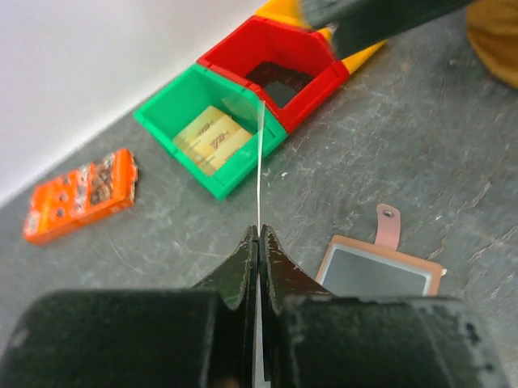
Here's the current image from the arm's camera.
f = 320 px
**Question:** Which half of the picture would contain the crinkled orange pack, right or left, after a flip that keeps the left and right edges where they are?
(A) left (B) right
**Answer:** A

**Question:** Would a person facing the camera need to reach to their left to get the green bin located at (165,95)?
(A) yes (B) no
**Answer:** B

